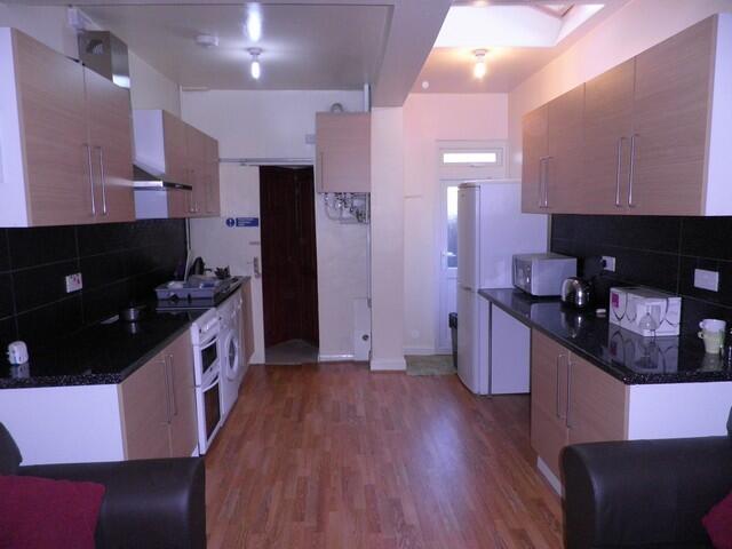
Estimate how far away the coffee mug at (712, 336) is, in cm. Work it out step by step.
Opposite edges: (712, 318), (712, 354)
Real size ≈ 16.2 cm
Size in pixels = 354 - 318 = 36 px
Focal length ≈ 510 px
Distance from the camera = focal length · real size / size in pixels = 510 · 16.2 / 36 = 229.5 cm
